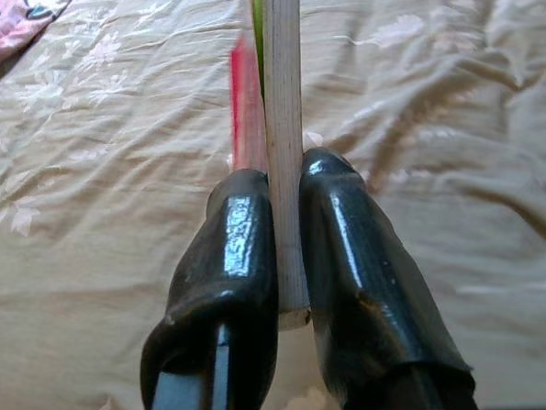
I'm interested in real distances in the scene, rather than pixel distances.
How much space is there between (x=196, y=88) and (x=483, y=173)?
1.077 feet

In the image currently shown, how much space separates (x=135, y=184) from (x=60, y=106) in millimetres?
223

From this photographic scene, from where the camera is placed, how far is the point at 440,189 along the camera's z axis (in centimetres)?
29.4

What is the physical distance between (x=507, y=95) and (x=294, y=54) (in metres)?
0.330

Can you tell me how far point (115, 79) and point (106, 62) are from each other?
0.053m

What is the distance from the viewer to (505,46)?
365mm

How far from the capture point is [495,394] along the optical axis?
21.1 centimetres

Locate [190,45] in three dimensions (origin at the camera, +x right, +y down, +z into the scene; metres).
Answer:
(-0.115, -0.221, 0.509)

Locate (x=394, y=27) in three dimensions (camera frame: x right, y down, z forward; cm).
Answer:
(13.9, -20.5, 42.2)

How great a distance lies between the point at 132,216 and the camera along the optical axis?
363 mm

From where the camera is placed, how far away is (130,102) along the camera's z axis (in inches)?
18.50

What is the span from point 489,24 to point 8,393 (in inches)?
22.31

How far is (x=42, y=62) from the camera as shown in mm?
590

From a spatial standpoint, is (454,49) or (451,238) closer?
(451,238)

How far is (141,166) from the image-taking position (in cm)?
39.8

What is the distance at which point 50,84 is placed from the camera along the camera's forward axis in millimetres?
547

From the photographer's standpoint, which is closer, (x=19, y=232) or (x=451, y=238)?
(x=451, y=238)

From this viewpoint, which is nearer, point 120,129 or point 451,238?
point 451,238

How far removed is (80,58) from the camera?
0.571m

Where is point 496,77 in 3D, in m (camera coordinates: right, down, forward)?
(0.213, -0.122, 0.347)

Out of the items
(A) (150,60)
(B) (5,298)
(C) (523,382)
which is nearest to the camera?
(C) (523,382)

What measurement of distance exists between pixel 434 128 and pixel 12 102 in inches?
22.67

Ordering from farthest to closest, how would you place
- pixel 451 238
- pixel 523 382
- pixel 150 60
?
pixel 150 60
pixel 451 238
pixel 523 382
